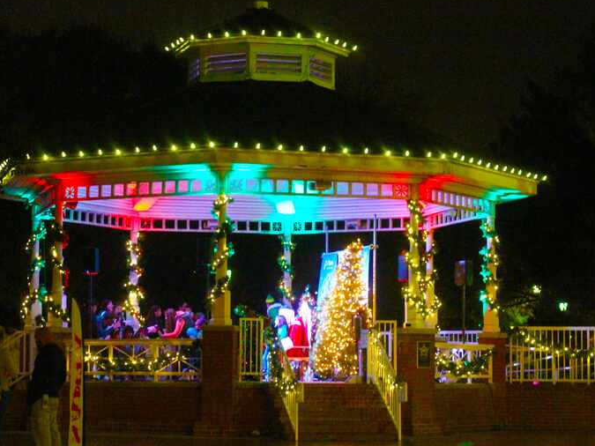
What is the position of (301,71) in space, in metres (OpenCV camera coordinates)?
(0.09, -2.95, 26.05)

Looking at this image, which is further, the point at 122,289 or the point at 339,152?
the point at 122,289

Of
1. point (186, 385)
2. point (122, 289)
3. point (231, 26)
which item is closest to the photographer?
point (186, 385)

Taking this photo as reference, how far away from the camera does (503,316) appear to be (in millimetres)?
40598

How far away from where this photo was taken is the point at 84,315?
29336 mm

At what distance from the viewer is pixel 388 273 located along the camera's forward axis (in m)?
44.1

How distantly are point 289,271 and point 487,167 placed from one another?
637 cm

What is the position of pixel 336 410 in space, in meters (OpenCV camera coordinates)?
(0.63, 3.07, 21.83)

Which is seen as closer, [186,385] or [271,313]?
[186,385]

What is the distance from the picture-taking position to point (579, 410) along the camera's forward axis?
24704 millimetres

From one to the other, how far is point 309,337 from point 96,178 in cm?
532

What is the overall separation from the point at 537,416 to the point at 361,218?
6.31 m

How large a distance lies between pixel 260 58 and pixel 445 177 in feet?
16.5

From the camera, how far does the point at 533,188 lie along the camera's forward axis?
2544 cm

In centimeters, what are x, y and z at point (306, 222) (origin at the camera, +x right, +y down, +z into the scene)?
(19, -1, 2918)

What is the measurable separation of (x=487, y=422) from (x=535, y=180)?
186 inches

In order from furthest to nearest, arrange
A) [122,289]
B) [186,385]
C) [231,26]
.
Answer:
1. [122,289]
2. [231,26]
3. [186,385]

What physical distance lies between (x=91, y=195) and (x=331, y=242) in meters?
15.9

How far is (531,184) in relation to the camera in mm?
25440

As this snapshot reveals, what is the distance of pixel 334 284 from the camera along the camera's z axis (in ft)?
82.9

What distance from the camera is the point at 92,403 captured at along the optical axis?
2228 centimetres

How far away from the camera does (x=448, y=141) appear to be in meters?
25.3

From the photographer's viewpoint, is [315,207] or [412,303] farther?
[315,207]
